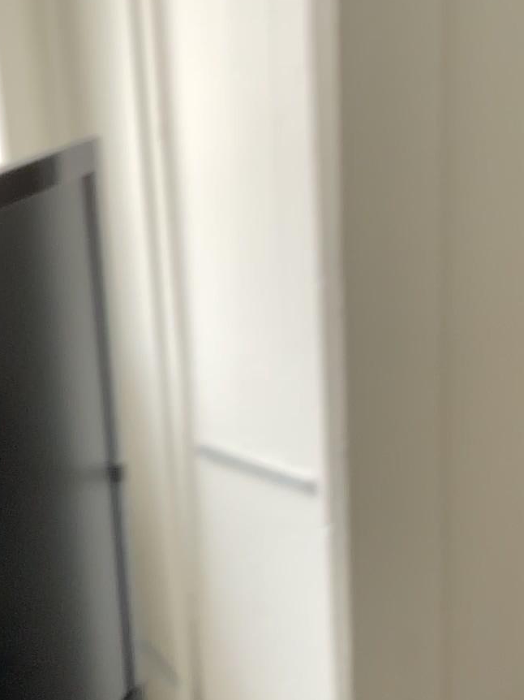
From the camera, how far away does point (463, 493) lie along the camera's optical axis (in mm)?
2185

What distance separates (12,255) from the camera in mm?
1363

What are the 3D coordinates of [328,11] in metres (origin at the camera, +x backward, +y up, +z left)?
(-1.72, 0.43, -0.09)

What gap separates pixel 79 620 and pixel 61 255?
441 millimetres

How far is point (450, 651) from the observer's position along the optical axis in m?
2.24

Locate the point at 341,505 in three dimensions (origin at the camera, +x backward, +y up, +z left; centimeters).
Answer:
(-192, -23, -12)

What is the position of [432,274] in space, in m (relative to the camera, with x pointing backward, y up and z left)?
(-1.98, 0.11, -0.25)

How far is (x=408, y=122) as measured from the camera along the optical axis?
6.12 feet

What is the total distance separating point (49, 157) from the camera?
148 centimetres

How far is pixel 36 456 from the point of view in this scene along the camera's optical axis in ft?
4.71

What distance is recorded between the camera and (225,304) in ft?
6.47

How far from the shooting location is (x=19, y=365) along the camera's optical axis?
1.38m

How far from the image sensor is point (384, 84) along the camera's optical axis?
181cm
